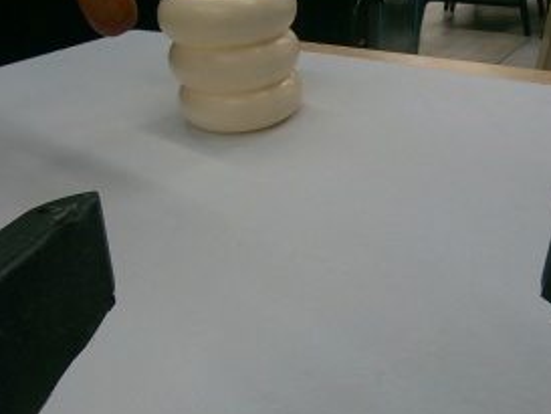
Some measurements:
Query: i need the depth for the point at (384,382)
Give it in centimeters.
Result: 16 cm
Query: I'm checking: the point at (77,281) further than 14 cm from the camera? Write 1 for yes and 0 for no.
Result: 0
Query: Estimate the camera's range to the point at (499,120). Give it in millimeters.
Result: 323 mm
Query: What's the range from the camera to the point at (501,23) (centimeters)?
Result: 323 cm
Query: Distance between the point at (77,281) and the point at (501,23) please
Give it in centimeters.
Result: 386 cm
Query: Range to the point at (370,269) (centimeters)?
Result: 21 cm
